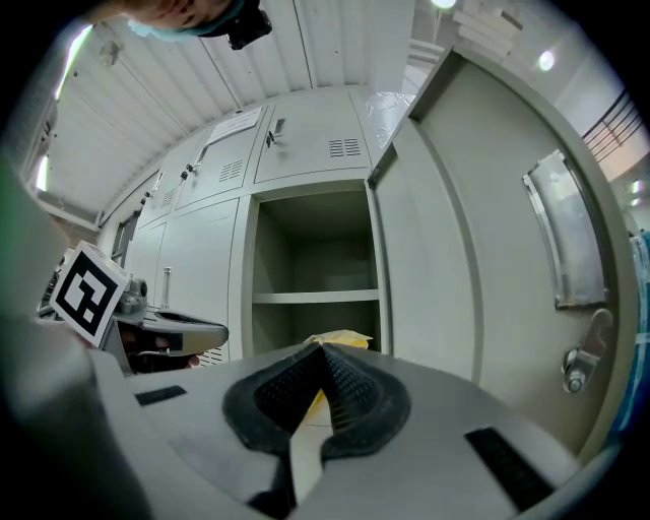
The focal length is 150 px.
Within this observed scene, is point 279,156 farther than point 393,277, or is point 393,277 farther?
point 279,156

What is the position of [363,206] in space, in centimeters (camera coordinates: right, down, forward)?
(10.8, -15.8, 41.0)

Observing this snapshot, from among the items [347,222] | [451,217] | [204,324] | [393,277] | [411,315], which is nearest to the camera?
[451,217]

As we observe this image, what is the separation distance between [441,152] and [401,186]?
7.4 centimetres

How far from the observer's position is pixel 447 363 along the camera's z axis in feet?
0.347

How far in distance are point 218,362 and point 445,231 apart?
405mm

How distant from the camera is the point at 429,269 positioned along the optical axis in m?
0.143

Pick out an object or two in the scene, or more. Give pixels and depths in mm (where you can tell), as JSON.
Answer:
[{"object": "door", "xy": [457, 305], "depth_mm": 107}, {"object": "packet", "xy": [340, 337]}, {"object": "locker", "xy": [315, 297], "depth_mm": 289}]

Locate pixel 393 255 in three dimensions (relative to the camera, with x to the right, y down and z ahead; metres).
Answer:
(0.105, -0.011, 0.222)

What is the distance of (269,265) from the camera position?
0.437 meters

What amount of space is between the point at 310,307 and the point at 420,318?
49.4 centimetres

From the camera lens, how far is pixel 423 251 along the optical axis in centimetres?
15.6

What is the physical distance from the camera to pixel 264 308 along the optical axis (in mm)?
378

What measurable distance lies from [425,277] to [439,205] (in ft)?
0.258

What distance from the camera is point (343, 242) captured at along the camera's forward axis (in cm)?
66.1

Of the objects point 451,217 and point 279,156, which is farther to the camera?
point 279,156

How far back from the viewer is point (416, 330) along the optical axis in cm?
16.2

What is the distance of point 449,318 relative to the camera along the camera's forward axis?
0.373ft
